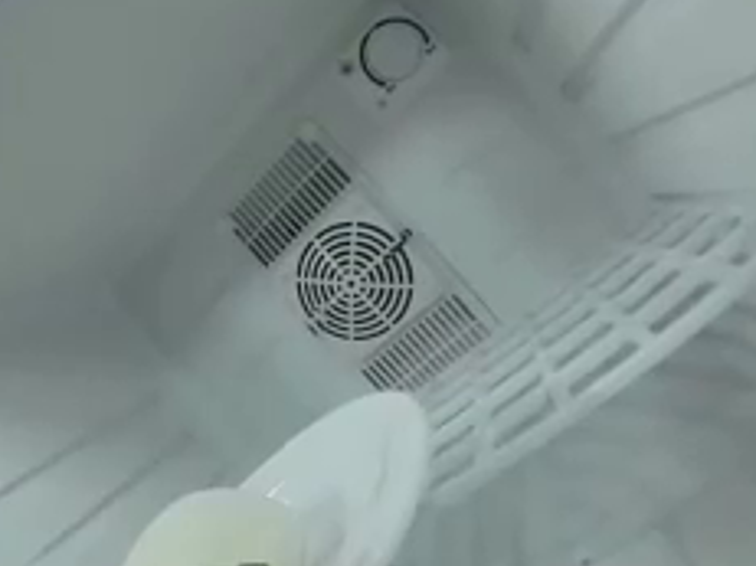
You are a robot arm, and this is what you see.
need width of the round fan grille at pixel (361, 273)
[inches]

3.2

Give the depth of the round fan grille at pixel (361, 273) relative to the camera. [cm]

32.4

